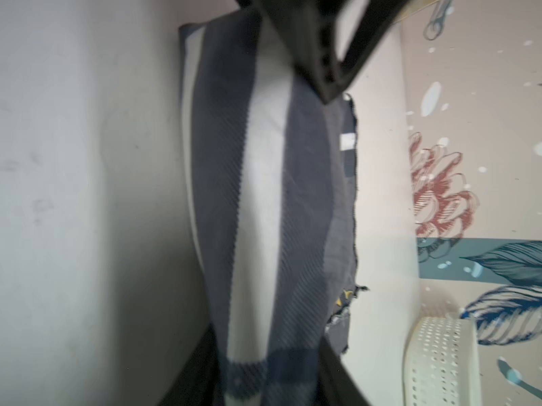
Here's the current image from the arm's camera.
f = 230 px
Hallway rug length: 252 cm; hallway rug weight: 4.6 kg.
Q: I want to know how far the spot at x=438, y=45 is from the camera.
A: about 53.7 centimeters
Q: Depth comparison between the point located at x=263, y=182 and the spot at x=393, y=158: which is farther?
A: the spot at x=393, y=158
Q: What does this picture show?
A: A dark gripper is close to a folded or bunched striped cloth on a white surface, with a perforated container and a patterned backdrop off to the side.
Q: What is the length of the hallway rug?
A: The hallway rug is 252 cm long.
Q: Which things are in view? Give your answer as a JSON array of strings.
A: ["striped cloth", "dark gripper parts", "white surface", "white perforated basket", "wall or covering with floral and feather patterns"]
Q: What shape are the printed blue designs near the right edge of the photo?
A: They are shaped like feathers or leaves.
